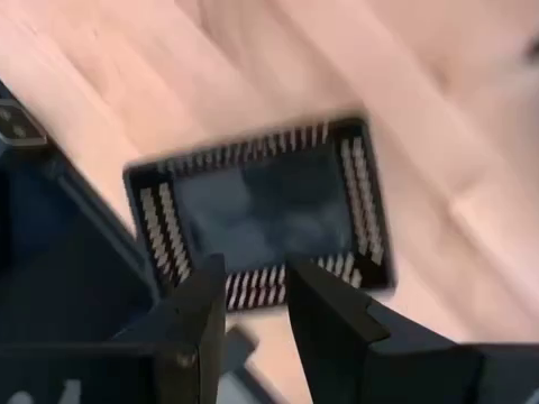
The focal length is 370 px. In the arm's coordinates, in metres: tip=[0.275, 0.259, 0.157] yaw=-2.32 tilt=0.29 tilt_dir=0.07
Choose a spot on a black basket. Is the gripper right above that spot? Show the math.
Black basket: pixel (256, 200)
Spot straight below the gripper: (288, 194)
Error right in the picture ≈ -0.024 m
Error up in the picture ≈ -0.005 m
Picture right, in the arm's axes = (cos(yaw), sin(yaw)) = (cos(-2.32), sin(-2.32)) = (-0.681, -0.732)
Picture up, in the arm's axes = (-sin(yaw), cos(yaw)) = (0.732, -0.681)
Move = error right * picture right + error up * picture up = -0.024 * (-0.681, -0.732) + (-0.005) * (0.732, -0.681) = (0.013, 0.021) m
Target = tip + move = (0.275, 0.259) + (0.013, 0.021) = (0.288, 0.280) m
Length of the move = sqrt(0.013^2 + 0.021^2) = 0.025 m
Lined up (within 0.02 m)? 0.025 >= 0.02, so no
